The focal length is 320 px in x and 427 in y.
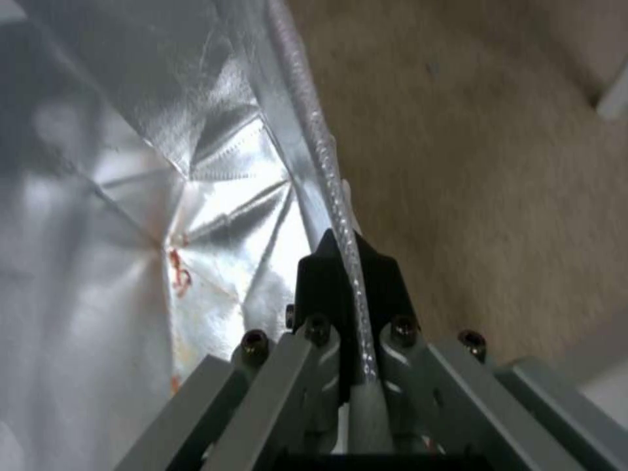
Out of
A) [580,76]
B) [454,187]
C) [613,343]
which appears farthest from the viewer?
[580,76]

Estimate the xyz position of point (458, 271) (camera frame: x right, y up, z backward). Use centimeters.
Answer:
(18.1, -3.1, -40.1)

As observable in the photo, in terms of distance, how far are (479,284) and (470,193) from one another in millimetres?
118

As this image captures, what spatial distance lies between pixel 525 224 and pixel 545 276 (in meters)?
0.06

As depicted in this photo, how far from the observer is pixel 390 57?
0.62 meters

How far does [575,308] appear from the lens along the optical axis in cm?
38.2

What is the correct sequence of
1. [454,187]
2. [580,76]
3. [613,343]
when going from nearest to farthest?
[613,343]
[454,187]
[580,76]

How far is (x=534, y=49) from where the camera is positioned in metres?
0.63

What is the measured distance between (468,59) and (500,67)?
0.06 meters

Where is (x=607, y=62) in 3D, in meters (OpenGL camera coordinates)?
(0.565, 0.258, -0.606)

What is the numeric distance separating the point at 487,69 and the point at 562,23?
9.09 inches

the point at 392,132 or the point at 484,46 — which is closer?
the point at 392,132

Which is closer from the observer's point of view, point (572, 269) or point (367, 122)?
point (572, 269)

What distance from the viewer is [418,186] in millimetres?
470

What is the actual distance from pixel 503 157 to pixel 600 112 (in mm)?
216

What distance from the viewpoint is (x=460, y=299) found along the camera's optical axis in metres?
0.38

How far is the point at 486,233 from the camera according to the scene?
42.9 cm

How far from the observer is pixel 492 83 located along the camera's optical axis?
22.92 inches

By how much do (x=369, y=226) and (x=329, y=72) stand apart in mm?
282

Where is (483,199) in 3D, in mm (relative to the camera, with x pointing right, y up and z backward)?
(245, 44, -459)

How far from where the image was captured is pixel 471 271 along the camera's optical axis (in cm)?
40.1

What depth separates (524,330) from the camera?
0.37 m

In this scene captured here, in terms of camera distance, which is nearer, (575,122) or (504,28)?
(575,122)
